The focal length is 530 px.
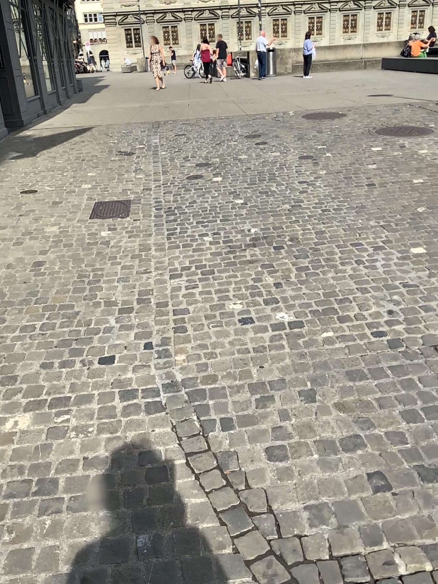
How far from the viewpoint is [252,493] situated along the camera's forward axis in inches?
77.5

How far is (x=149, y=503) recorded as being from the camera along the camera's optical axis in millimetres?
1934

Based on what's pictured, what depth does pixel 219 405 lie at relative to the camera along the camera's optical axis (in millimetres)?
2441

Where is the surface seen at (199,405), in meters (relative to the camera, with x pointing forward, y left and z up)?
(2.45, 0.09, -0.52)

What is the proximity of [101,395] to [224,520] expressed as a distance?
93 centimetres

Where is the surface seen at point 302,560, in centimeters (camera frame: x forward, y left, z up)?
(171, -26, -86)

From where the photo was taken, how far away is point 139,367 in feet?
8.96

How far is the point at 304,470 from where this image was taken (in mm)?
2053

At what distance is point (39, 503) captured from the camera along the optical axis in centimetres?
194

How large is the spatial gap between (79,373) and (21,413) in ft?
1.21

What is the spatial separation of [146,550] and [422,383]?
1436 mm

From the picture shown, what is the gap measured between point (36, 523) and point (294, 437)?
3.39 ft

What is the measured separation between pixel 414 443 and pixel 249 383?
2.57ft

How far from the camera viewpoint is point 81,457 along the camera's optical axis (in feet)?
7.06

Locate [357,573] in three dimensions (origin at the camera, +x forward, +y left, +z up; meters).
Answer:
(1.67, -0.43, -0.87)

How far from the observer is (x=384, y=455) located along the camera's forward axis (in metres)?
2.09

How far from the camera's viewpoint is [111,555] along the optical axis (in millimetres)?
1737
